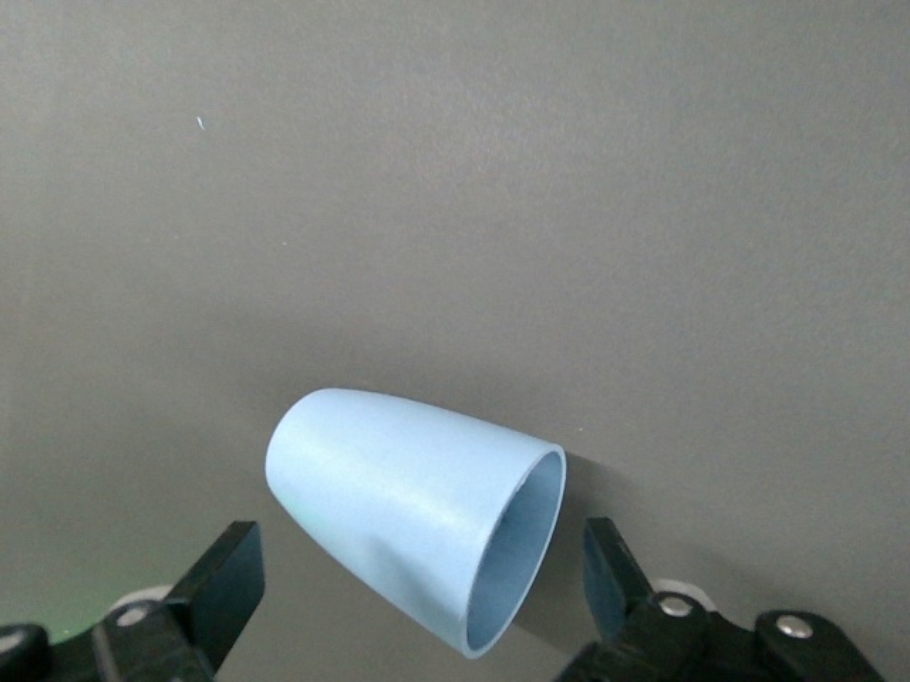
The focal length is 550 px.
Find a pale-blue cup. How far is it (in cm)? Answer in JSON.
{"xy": [431, 500], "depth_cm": 16.5}
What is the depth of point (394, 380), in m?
0.260
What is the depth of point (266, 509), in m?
0.295
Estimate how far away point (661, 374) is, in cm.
21.1
